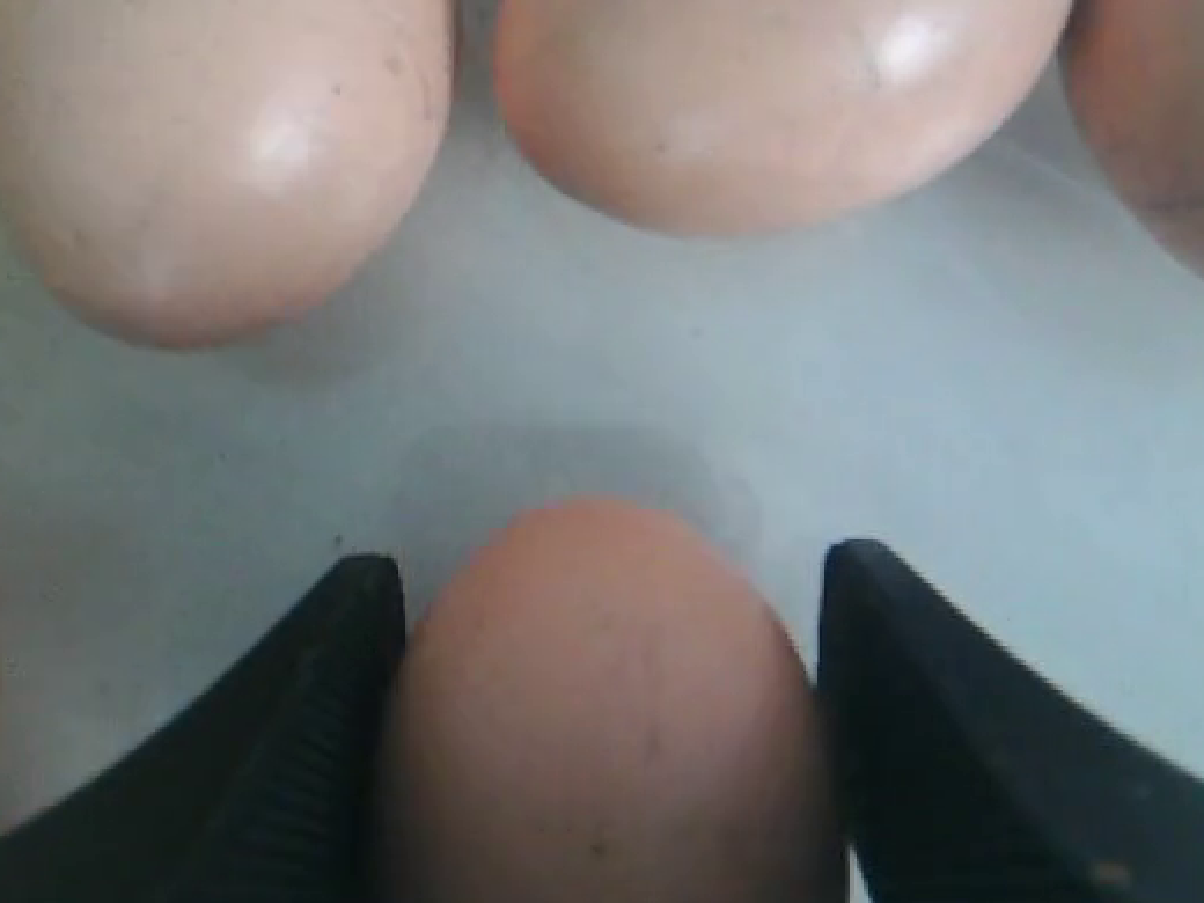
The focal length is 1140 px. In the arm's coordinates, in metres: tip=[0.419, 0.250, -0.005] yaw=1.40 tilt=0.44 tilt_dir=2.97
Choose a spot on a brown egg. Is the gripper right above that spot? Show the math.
Brown egg: pixel (776, 12)
Going straight down, the gripper lands at: (610, 635)
Gap right in the image ≈ 0.013 m
Gap up in the image ≈ 0.057 m
Image right, in the arm's axes = (cos(yaw), sin(yaw)) = (cos(1.40), sin(1.40)) = (0.170, 0.985)
Image up, in the arm's axes = (-sin(yaw), cos(yaw)) = (-0.985, 0.170)
Move = gap right · image right + gap up · image up = 0.013 · (0.170, 0.985) + 0.057 · (-0.985, 0.170) = (-0.054, 0.022) m
Target = tip + move = (0.419, 0.250) + (-0.054, 0.022) = (0.365, 0.272) m
Length of the move = √((-0.054)² + 0.022²) = 0.058 m
Lined up (within 0.02 m)? 0.058 ≥ 0.02, so no
